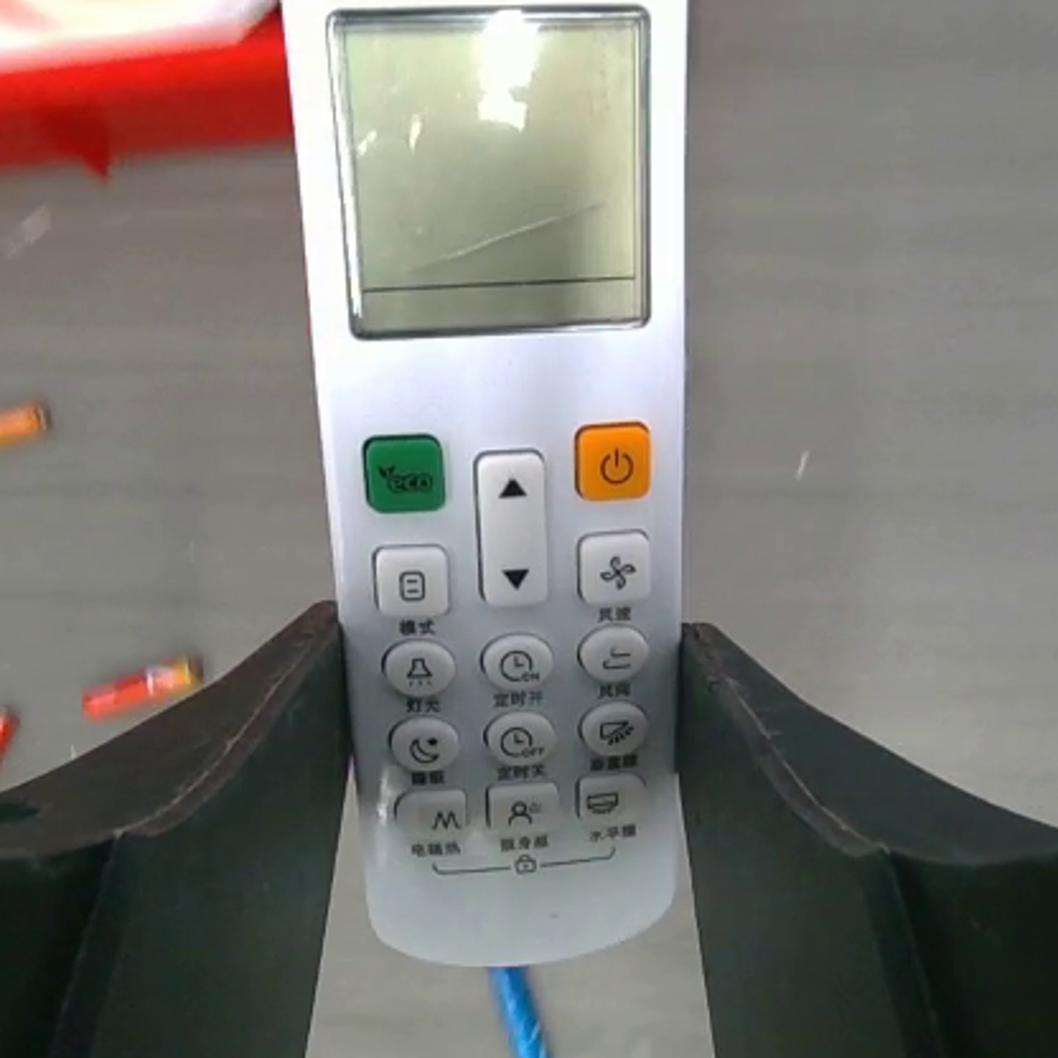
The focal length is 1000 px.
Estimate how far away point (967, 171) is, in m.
0.341
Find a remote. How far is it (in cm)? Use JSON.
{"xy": [487, 62], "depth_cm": 11.2}
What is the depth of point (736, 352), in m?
0.344
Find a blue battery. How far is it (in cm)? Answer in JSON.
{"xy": [520, 1036], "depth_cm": 31.8}
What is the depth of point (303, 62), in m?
0.111
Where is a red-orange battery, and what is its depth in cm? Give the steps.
Position in the image: (164, 680)
Edge pixels: (82, 707), (200, 668)
Span in pixels = √((200 − 82)² + (707 − 668)²) = 124 px
Real span ≈ 4.3 cm
Distance from the camera = focal length × real span ÷ span in pixels = 1000 × 4.3 ÷ 124 = 34.7 cm
